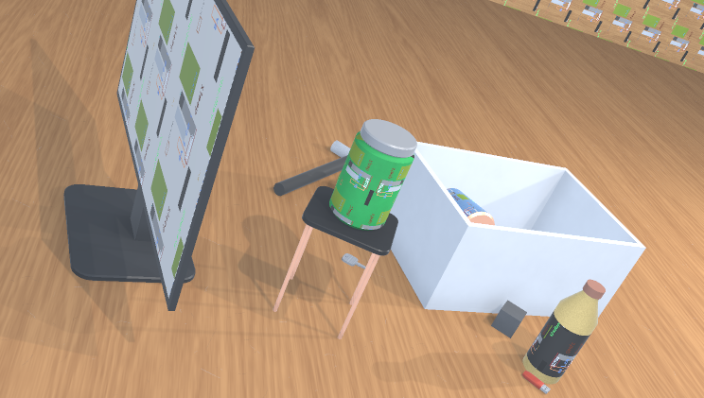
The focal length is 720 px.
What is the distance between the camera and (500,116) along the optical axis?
7.054ft

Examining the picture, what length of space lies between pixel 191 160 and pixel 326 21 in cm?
164.7

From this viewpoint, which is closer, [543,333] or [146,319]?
[146,319]

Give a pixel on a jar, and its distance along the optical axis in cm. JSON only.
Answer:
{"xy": [373, 174], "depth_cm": 93.2}

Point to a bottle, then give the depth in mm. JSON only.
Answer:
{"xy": [564, 334], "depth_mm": 1082}

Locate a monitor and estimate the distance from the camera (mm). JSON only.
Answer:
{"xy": [166, 138], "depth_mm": 900}

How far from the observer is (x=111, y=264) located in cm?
98.6

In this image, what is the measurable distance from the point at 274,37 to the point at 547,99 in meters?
1.00

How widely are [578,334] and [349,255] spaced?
38.7 centimetres

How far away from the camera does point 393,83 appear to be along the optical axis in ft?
6.76

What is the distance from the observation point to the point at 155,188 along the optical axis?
924mm

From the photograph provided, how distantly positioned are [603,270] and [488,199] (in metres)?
0.27

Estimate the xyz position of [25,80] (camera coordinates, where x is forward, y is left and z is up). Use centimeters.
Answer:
(134.3, 60.8, 22.0)

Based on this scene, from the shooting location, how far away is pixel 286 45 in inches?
79.24

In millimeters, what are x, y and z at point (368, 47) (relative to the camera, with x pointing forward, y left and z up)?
(2266, -52, 473)

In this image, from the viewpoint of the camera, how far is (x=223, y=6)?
743mm

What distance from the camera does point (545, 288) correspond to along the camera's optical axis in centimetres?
124.6

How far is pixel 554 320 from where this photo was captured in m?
1.10

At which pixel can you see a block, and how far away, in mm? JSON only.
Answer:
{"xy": [508, 319], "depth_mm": 1186}

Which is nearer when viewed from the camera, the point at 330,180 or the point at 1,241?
the point at 1,241
